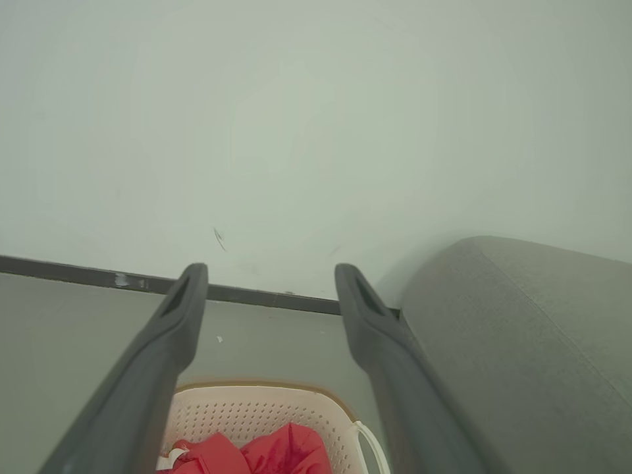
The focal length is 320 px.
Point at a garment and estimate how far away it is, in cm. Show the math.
Position in the image: (288, 451)
Edge pixels: (181, 448), (324, 448)
Size in the image = 324 - 181 = 143 px
True size ≈ 19.6 cm
Depth = focal length * true size / size in the image = 320 * 19.6 / 143 = 43.9 cm
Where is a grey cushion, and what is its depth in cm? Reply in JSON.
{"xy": [554, 328], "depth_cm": 45.0}
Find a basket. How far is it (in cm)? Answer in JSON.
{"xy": [241, 412], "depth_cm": 46.7}
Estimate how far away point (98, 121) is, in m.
0.528
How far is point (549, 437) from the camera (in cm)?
40.1
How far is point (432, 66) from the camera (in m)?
0.520
